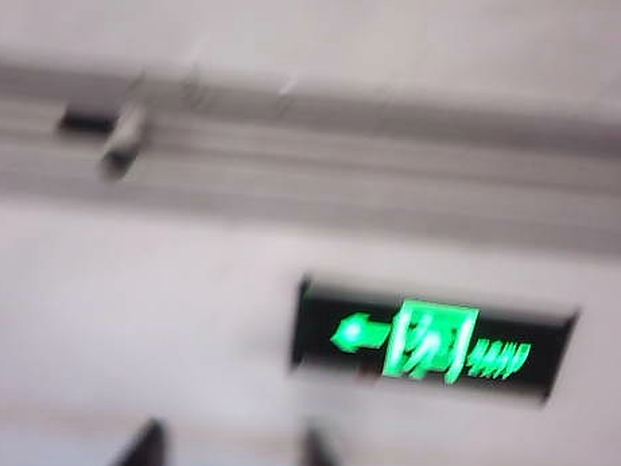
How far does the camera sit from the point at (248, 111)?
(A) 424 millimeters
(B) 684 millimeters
(A)
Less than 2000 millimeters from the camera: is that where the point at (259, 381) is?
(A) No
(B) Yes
(B)
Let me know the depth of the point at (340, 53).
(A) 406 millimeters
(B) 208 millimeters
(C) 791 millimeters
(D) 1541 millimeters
(A)
